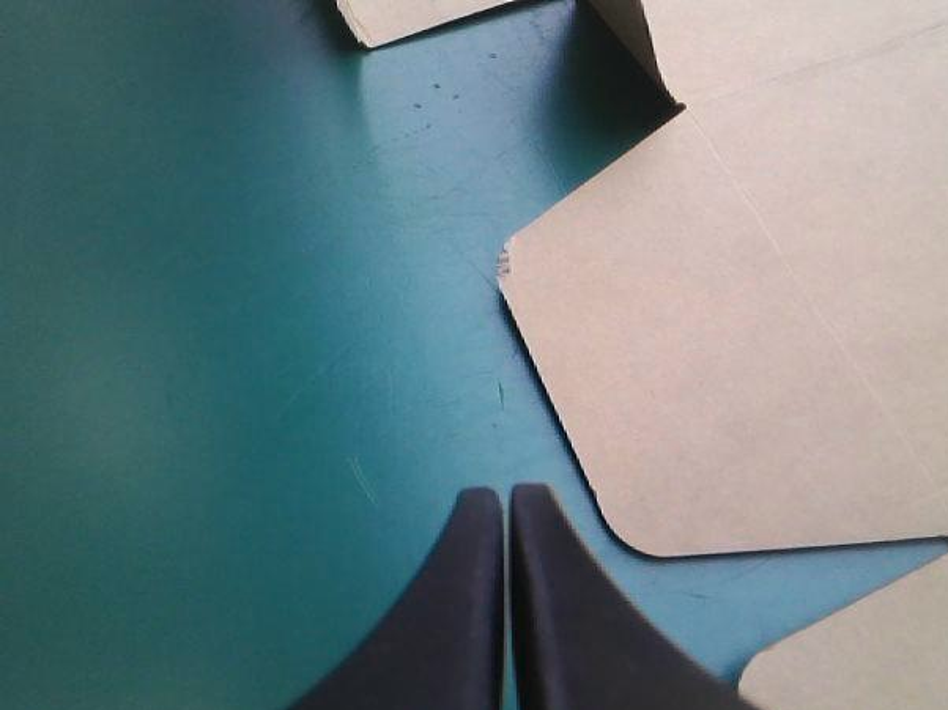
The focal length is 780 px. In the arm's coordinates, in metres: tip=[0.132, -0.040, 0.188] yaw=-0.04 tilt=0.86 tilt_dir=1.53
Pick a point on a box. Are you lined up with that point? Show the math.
Box: pixel (742, 364)
Spot straight below the gripper: (511, 647)
Error right in the image ≈ 0.083 m
Error up in the image ≈ 0.088 m
Image right, in the arm's axes = (cos(yaw), sin(yaw)) = (cos(-0.04), sin(-0.04)) = (0.999, -0.040)
Image up, in the arm's axes = (-sin(yaw), cos(yaw)) = (0.040, 0.999)
Move = error right · image right + error up · image up = 0.083 · (0.999, -0.040) + 0.088 · (0.040, 0.999) = (0.086, 0.085) m
New position = tip + move = (0.132, -0.040) + (0.086, 0.085) = (0.218, 0.045) m
Length of the move = √(0.086² + 0.085²) = 0.121 m
Lined up (within 0.02 m)? 0.121 ≥ 0.02, so no
